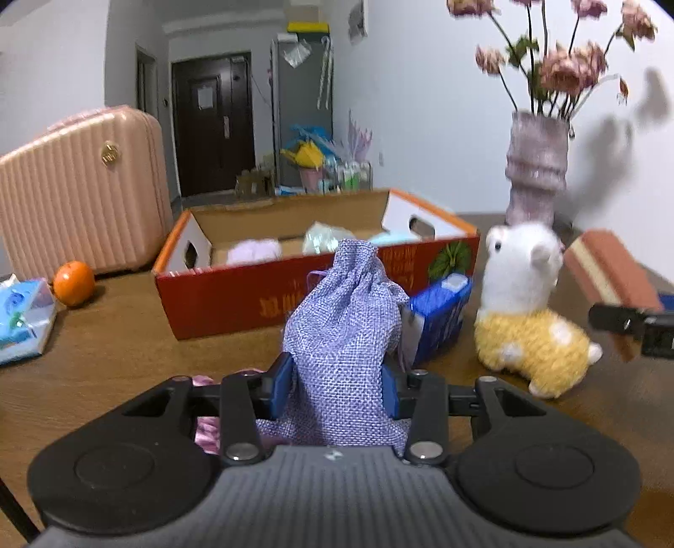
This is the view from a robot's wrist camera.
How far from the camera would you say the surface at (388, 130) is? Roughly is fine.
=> 1.63 m, roughly.
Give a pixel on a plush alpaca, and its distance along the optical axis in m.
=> (522, 312), 0.20 m
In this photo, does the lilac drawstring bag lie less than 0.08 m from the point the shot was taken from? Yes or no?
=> no
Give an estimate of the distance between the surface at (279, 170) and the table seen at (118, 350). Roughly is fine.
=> Roughly 2.90 m in a straight line.
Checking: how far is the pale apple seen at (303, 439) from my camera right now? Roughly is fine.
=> I don't see a pale apple.
